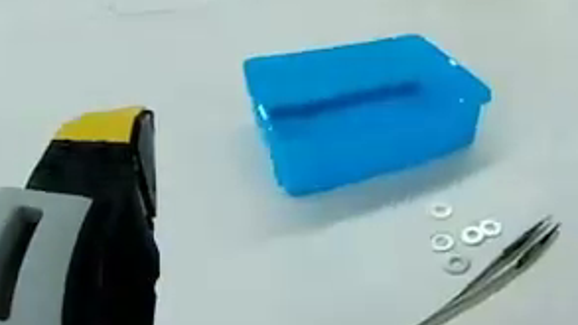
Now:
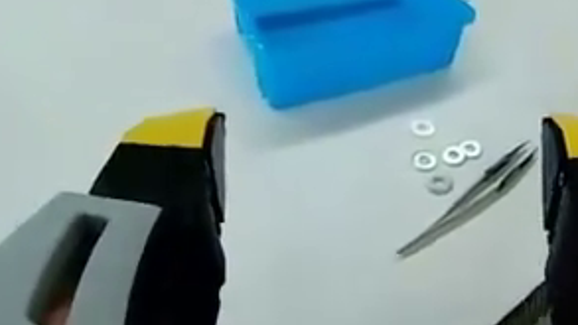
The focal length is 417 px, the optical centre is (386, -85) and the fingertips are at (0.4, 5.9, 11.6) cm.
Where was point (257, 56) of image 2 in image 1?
[273, 146]
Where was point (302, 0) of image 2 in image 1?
[318, 90]
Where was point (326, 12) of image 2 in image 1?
[343, 101]
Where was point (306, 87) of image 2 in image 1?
[323, 174]
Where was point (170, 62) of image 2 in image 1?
[188, 152]
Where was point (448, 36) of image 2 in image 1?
[466, 117]
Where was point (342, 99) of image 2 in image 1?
[358, 184]
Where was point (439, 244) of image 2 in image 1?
[454, 322]
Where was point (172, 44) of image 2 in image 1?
[191, 135]
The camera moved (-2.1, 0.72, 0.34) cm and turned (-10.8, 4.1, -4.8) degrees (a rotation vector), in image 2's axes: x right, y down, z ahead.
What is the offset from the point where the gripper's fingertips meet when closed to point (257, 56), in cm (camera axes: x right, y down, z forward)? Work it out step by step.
In image 1: (273, 146)
Lens distortion: too large to triangulate
Estimated depth: about 23.9 cm
Right of the camera: about -8.0 cm
Down from the camera: about 8.7 cm
From the fingertips = (right, down, depth) - fingertips = (-8.0, 8.7, 23.9) - (0.4, 5.9, 11.6) = (-8.4, 2.8, 12.3) cm
Would the fingertips close on that exact spot? no
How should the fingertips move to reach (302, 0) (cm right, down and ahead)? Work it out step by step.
In image 1: (318, 90)
Lens distortion: too large to triangulate
Estimated depth: about 35.8 cm
Right of the camera: about -7.4 cm
Down from the camera: about 7.5 cm
From the fingertips = (right, down, depth) - fingertips = (-7.4, 7.5, 35.8) - (0.4, 5.9, 11.6) = (-7.8, 1.6, 24.2) cm
Would the fingertips close on that exact spot? no
